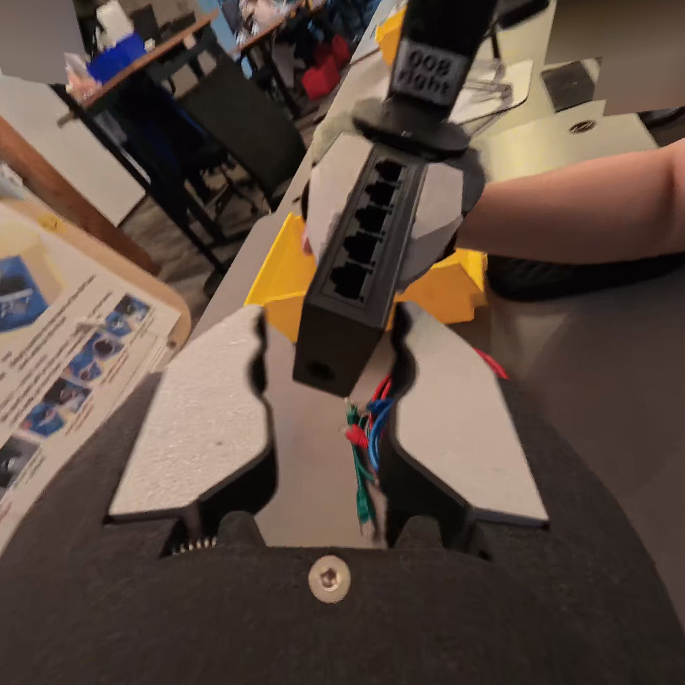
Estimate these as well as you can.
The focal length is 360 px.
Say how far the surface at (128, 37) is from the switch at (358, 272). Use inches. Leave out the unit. 102.1
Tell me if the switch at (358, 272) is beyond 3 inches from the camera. Yes.
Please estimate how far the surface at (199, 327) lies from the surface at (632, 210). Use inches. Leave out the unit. 26.2
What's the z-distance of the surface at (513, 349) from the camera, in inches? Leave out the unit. 15.0
